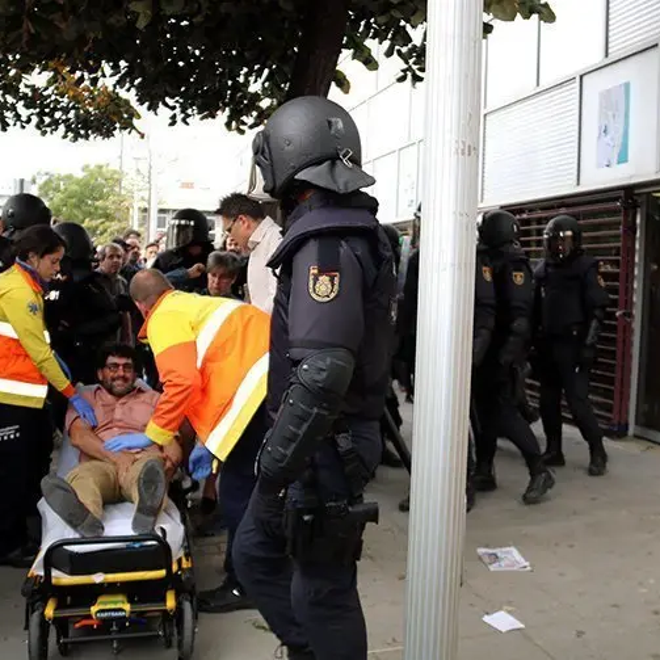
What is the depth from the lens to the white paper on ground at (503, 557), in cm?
475.0
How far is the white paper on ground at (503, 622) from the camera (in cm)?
388.7
